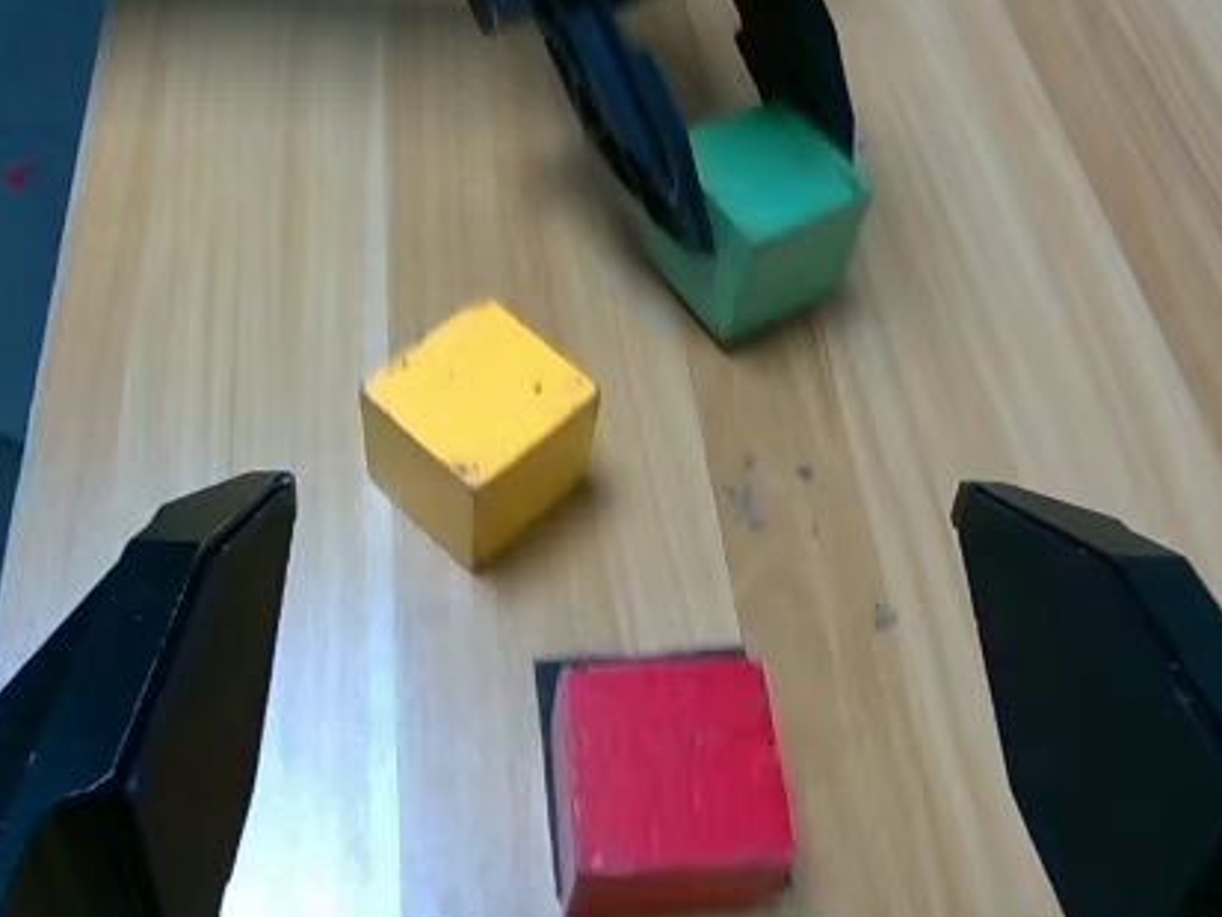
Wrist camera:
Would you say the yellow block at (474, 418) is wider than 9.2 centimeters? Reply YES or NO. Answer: NO.
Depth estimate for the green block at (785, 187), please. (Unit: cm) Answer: Its depth is about 29.7 centimeters.
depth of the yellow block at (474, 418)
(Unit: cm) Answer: Its depth is about 25.8 centimeters.
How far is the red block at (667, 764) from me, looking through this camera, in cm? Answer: Roughly 21.5 centimeters.
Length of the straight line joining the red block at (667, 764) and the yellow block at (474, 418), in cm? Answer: Approximately 8.7 centimeters.
